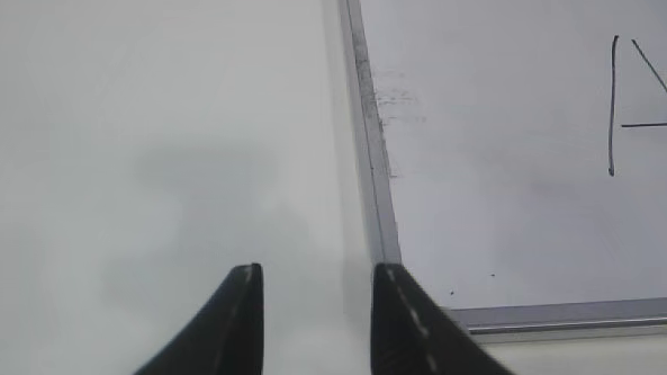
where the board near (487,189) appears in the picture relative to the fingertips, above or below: above
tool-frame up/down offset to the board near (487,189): down by 0.08 m
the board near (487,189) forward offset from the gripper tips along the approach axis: 0.24 m
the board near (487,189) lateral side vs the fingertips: right
